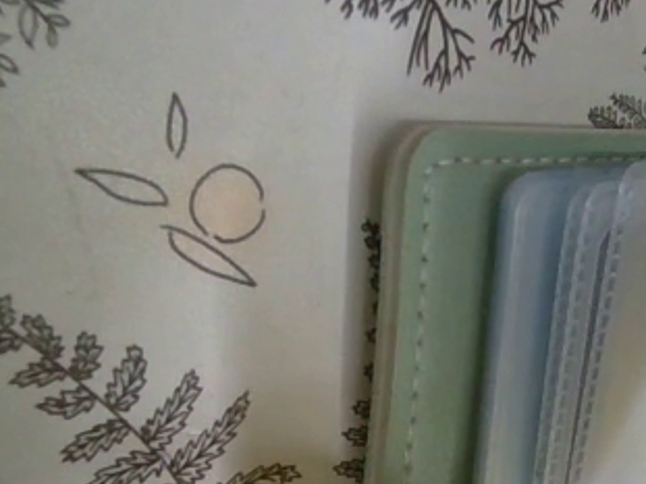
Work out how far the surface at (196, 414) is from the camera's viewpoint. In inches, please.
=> approximately 3.1 in
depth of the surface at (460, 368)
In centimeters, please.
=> approximately 8.9 cm
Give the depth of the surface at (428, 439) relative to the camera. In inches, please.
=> approximately 3.5 in
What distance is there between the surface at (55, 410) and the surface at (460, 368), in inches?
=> approximately 1.7 in
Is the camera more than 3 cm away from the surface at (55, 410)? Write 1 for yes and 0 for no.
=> 1
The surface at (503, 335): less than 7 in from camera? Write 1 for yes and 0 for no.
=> 1
